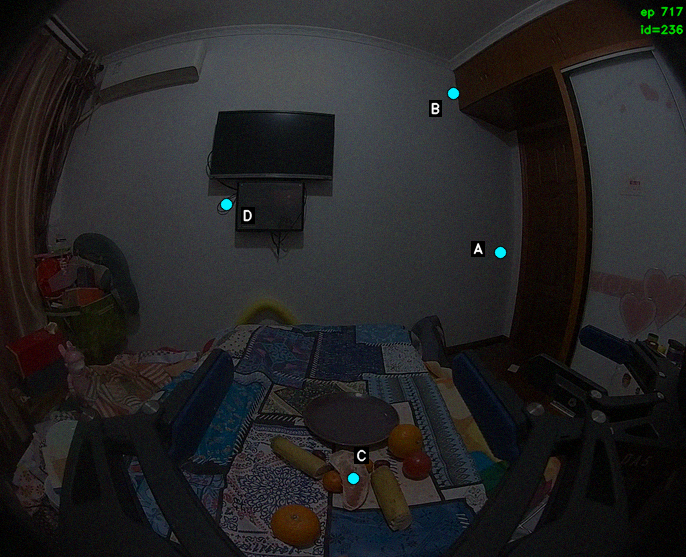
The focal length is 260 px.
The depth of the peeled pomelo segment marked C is 0.30 metres.
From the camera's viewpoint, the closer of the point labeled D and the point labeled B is the point labeled D.
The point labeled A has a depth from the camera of 1.98 metres.
